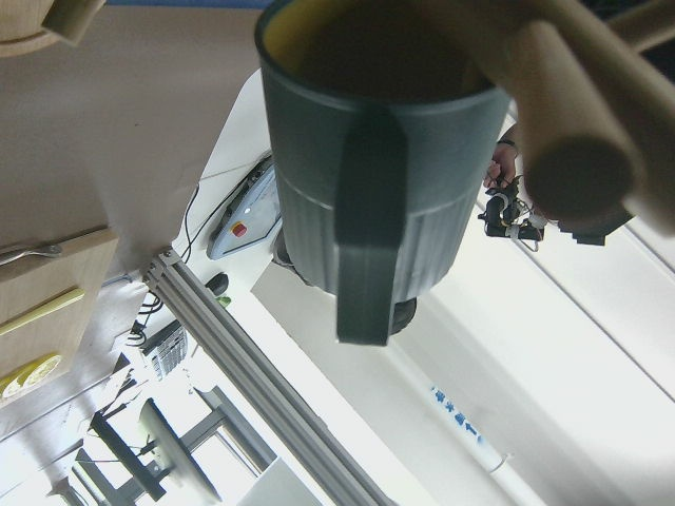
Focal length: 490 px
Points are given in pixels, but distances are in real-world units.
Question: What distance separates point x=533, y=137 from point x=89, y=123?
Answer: 38.9 cm

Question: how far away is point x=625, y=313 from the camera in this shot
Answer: 220.1 cm

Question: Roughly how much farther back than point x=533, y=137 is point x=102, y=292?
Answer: 56.0 cm

